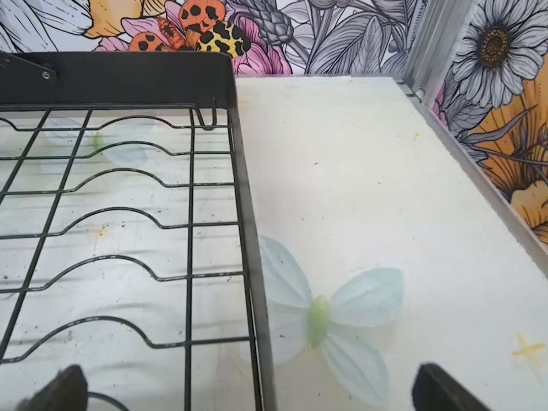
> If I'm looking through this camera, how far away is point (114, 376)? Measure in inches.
6.5 inches
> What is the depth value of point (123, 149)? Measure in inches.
9.9 inches
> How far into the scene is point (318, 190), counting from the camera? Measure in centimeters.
28.2 centimeters
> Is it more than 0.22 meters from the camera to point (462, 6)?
yes
